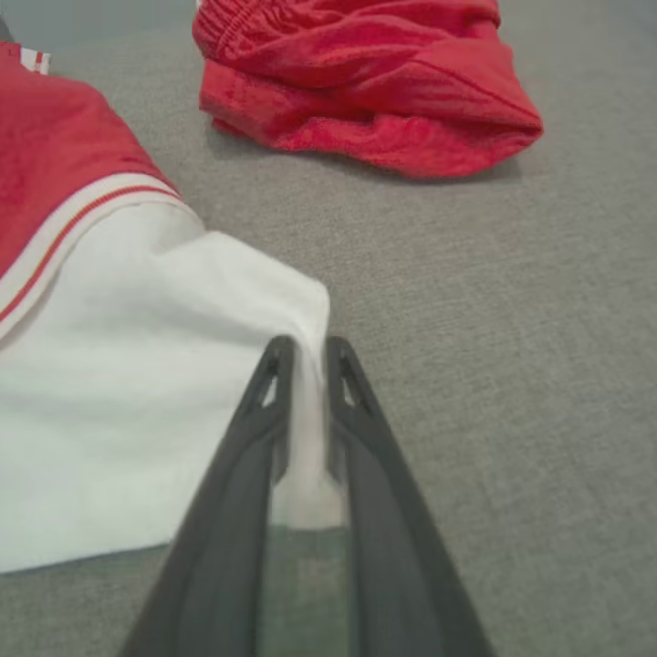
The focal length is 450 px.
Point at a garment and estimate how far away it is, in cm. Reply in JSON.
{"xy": [374, 80], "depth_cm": 17.3}
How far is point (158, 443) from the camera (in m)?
0.12
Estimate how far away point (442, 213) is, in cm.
17.7
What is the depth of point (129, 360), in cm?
12.7
